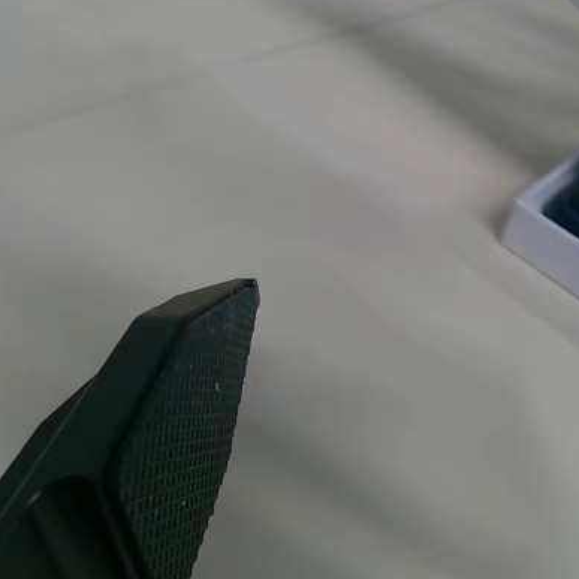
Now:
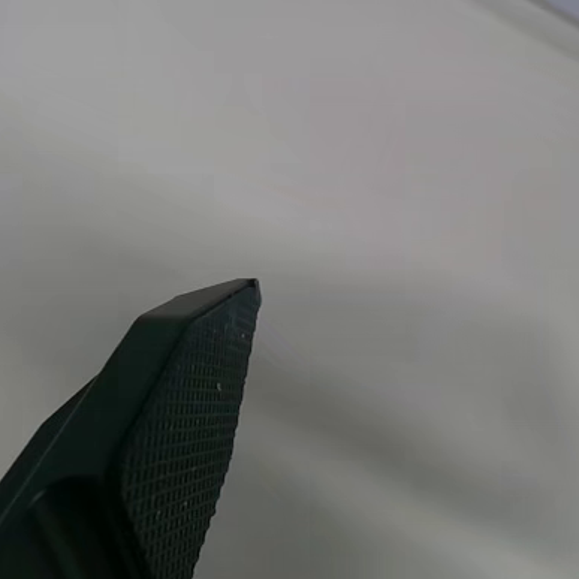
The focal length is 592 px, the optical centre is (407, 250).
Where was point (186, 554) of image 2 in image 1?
on the gripper
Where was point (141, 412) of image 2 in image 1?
on the gripper
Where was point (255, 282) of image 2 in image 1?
on the gripper
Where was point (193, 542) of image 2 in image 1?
on the gripper
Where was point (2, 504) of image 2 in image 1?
on the gripper
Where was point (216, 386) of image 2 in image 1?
on the gripper
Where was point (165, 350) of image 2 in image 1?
on the gripper
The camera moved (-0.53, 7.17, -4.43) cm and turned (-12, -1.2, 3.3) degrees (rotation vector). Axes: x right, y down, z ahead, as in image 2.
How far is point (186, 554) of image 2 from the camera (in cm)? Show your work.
Same point in image 1: it moves with the camera, so can't triangulate
Estimated depth ≈ 7.0 cm
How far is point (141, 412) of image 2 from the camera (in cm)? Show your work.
Same point in image 1: it moves with the camera, so can't triangulate
Estimated depth ≈ 6.1 cm
